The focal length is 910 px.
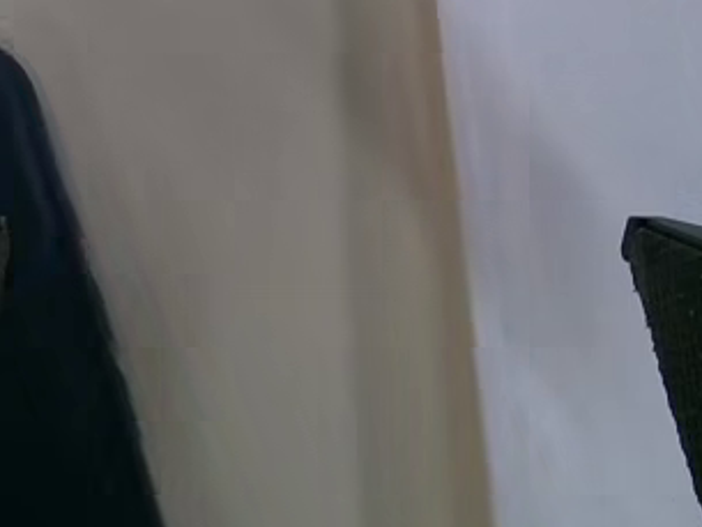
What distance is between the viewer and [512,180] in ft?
0.513

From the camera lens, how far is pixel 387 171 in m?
0.152

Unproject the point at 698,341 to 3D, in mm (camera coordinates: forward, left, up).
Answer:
(94, -34, -7)

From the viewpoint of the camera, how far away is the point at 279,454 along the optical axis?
0.136 metres

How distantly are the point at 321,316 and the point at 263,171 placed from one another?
0.025m

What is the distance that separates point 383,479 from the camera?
0.458ft

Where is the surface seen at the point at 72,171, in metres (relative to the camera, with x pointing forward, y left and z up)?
(0.138, 0.044, 0.014)

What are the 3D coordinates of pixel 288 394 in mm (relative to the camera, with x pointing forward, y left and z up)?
(139, 10, -20)

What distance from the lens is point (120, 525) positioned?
0.125 metres

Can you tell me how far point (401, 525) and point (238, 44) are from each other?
0.080 meters

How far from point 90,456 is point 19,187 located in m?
0.041

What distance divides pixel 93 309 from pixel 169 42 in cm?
4.7

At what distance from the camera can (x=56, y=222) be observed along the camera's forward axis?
133 millimetres

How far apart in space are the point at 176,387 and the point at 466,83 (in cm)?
7.2

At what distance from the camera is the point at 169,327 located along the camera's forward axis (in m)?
0.137

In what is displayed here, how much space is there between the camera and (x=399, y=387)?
144 millimetres

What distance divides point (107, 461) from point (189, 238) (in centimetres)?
3.6

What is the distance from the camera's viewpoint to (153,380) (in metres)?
0.134
